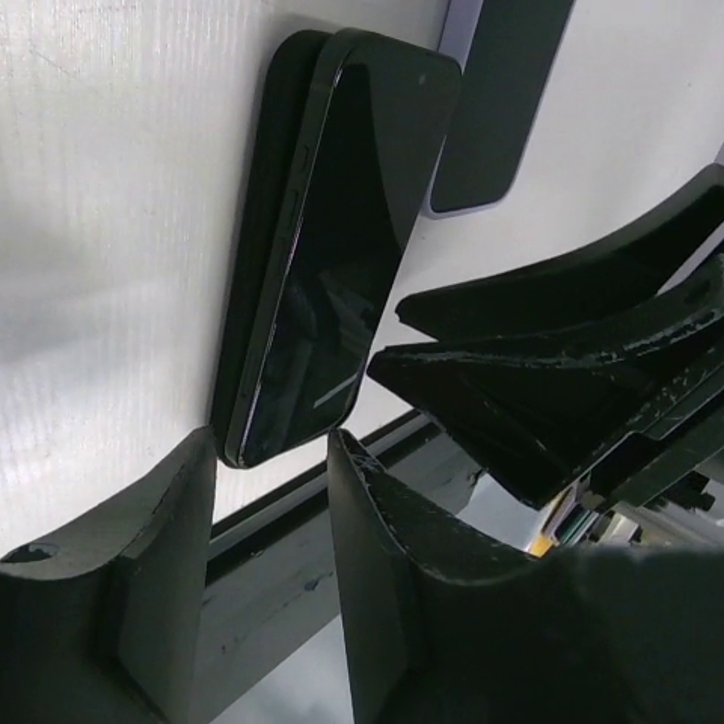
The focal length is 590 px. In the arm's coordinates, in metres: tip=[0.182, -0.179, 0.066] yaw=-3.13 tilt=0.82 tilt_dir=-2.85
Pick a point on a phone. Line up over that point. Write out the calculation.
Phone: pixel (355, 98)
Spot straight below the gripper: (146, 350)
Error right in the image ≈ 0.066 m
Error up in the image ≈ 0.063 m
Image right, in the arm's axes = (cos(yaw), sin(yaw)) = (cos(-3.13), sin(-3.13)) = (-1.000, -0.012)
Image up, in the arm's axes = (-sin(yaw), cos(yaw)) = (0.012, -1.000)
Move = error right × image right + error up × image up = 0.066 × (-1.000, -0.012) + 0.063 × (0.012, -1.000) = (-0.065, -0.064) m
Target = tip + move = (0.182, -0.179) + (-0.065, -0.064) = (0.117, -0.243) m
Distance to move = √((-0.065)² + (-0.064)²) = 0.091 m
Already lined up (within 0.02 m)? 0.091 ≥ 0.02, so no
